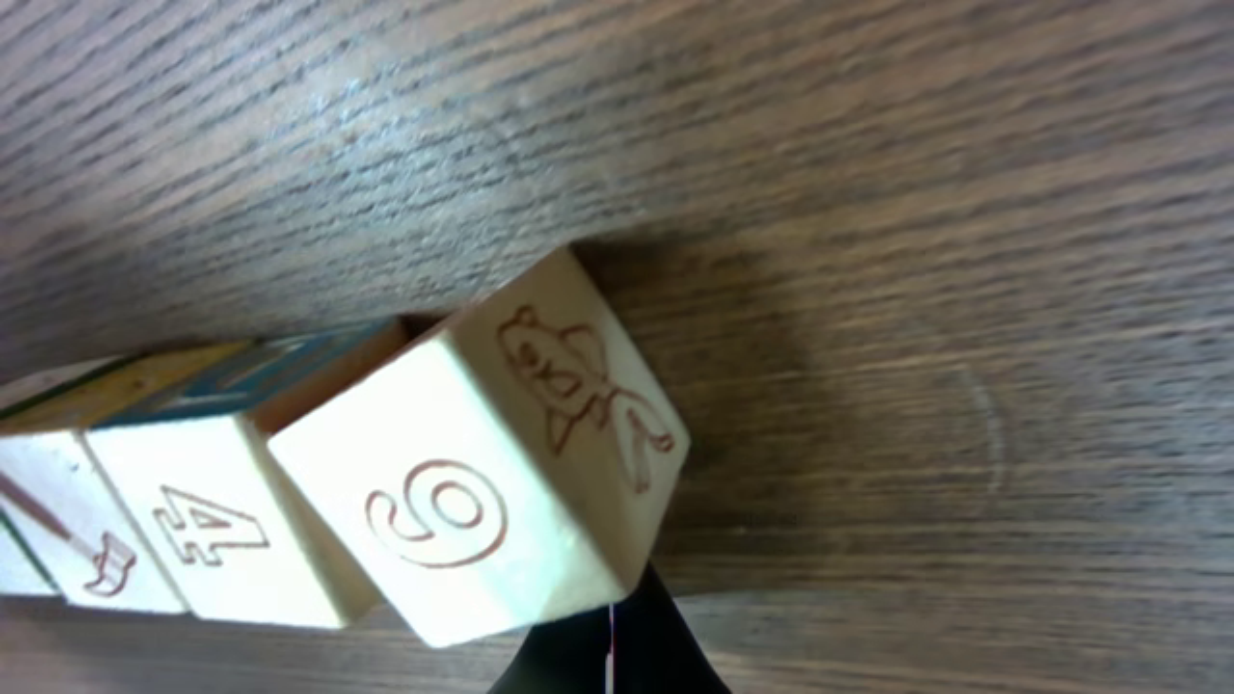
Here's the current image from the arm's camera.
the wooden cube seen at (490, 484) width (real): 0.039 metres.
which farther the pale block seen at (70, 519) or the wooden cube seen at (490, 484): The pale block.
